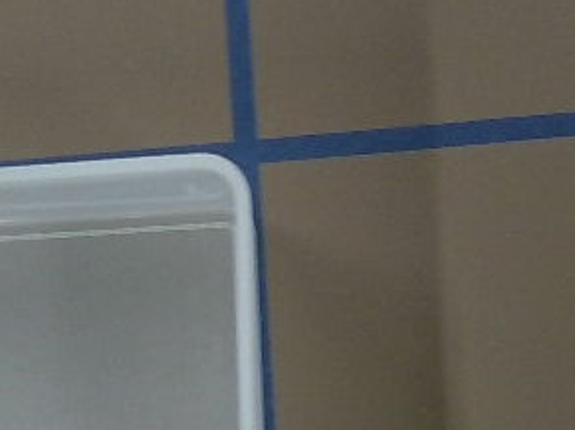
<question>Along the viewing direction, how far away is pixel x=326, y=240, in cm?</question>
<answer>approx. 39.3cm</answer>
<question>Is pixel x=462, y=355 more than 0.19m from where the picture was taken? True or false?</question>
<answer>true</answer>
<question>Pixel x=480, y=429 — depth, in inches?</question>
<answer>approx. 15.1in</answer>
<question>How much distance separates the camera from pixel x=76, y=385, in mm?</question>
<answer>approx. 397mm</answer>
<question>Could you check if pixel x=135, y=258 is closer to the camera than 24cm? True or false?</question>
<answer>false</answer>
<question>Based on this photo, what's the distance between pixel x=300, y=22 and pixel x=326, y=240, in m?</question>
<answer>approx. 0.095m</answer>
